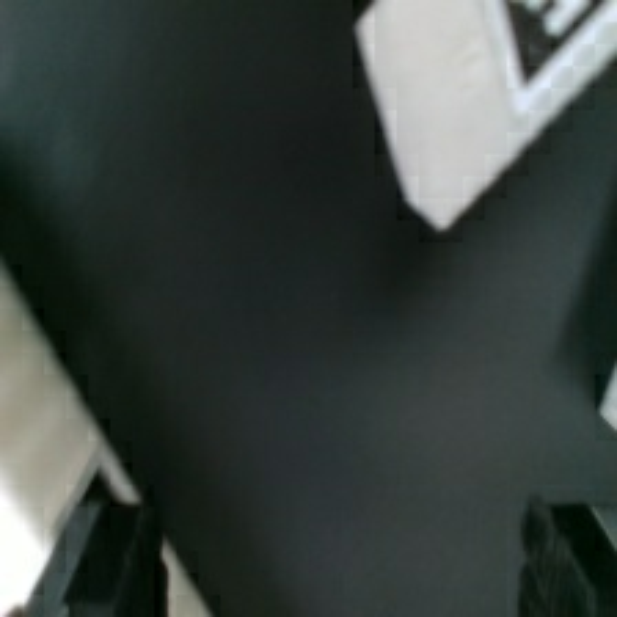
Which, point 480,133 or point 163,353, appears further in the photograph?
point 163,353

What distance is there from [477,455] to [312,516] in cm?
5.1

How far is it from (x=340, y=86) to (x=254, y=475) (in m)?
0.067

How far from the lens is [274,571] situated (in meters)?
0.133

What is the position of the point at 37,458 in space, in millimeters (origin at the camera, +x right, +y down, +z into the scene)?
(-66, 21, 105)

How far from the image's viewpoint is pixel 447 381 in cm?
12.8

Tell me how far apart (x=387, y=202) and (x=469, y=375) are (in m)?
0.039

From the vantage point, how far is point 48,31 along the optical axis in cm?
10.9

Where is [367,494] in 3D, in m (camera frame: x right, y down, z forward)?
(0.017, 0.033, 0.132)

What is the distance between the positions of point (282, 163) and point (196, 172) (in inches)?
0.90

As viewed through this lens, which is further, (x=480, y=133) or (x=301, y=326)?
(x=301, y=326)

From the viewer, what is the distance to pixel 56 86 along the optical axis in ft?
0.366

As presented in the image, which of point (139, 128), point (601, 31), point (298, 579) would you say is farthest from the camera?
point (298, 579)

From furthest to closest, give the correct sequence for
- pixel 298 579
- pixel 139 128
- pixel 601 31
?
pixel 298 579
pixel 139 128
pixel 601 31

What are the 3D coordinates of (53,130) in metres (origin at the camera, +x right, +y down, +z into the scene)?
(-0.067, -0.025, 0.113)

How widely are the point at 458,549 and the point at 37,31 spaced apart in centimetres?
14.3

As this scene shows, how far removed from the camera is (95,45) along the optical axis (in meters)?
0.111

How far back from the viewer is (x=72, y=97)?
0.112 metres

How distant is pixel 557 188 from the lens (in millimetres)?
122

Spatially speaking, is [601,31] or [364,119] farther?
[364,119]

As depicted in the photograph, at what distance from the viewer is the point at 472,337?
127mm

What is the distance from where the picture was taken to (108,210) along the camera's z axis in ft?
0.382
